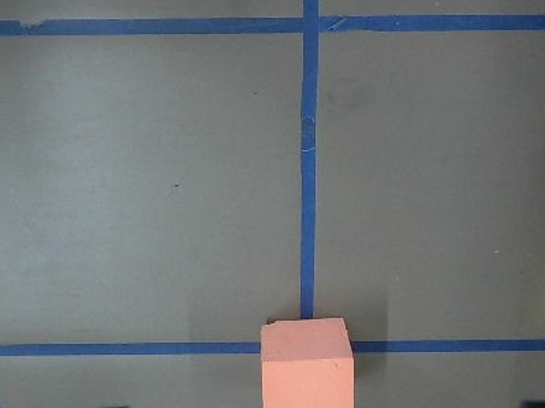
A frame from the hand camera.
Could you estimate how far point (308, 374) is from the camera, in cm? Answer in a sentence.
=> Point (308, 374) appears at a camera distance of 42.5 cm.
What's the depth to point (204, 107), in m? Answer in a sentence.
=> From the viewpoint of this photo, point (204, 107) is 0.431 m away.
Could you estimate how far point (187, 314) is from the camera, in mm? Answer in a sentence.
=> From where the picture was taken, point (187, 314) is about 479 mm away.
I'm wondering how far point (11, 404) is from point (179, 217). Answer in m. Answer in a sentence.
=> The distance from point (179, 217) to point (11, 404) is 0.208 m.
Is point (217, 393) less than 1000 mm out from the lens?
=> Yes
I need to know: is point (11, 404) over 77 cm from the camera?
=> No
